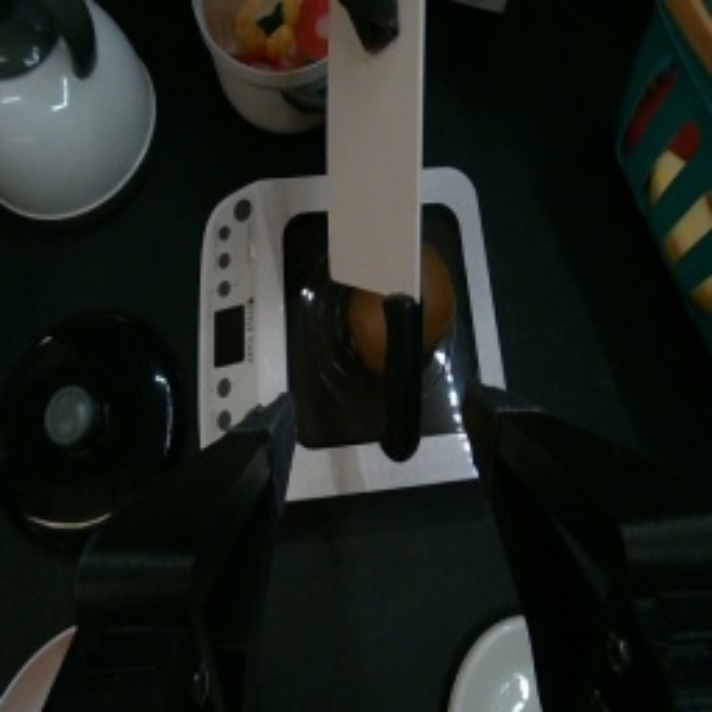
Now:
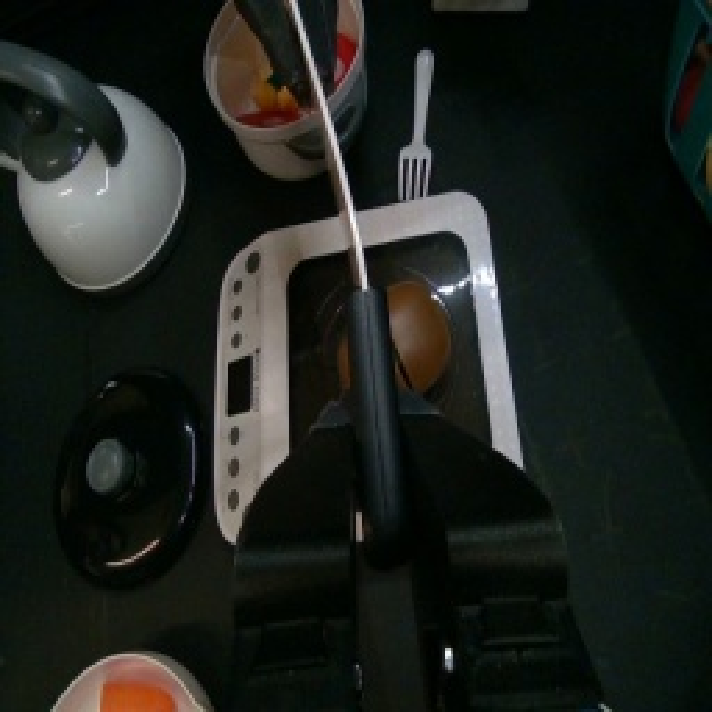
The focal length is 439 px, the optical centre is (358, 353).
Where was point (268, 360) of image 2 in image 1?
[263, 311]
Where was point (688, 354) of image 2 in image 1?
[630, 337]
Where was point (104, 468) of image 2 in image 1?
[66, 418]
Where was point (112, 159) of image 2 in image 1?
[80, 69]
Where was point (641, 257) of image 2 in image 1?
[595, 250]
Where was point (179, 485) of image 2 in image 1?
[155, 439]
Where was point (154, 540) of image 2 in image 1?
[126, 499]
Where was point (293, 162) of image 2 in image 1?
[282, 113]
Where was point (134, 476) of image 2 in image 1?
[102, 429]
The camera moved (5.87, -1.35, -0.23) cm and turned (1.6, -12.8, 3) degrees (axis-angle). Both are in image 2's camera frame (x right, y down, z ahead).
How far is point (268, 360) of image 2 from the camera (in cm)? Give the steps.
In image 1: (263, 311)
Lens distortion: small, but non-square pixels can throw off triangulation
Depth ≈ 27.8 cm
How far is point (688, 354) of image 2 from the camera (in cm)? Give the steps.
In image 1: (630, 337)
Lens distortion: small
Without the rotation = (630, 337) rotated by (-1.6, 12.8, -3) degrees = (789, 328)
Shift in x = 789 − 688 = 101 px
Pixels from centre = 789 − 358 = 431 px
Depth = (focal length × move right − pixels from centre × move ahead) / shift = (439 × 5.87 − 431 × (-0.23)) / 101 = (2576.93 − (-99.13)) / 101 = 2676.06 / 101 = 26.5 cm
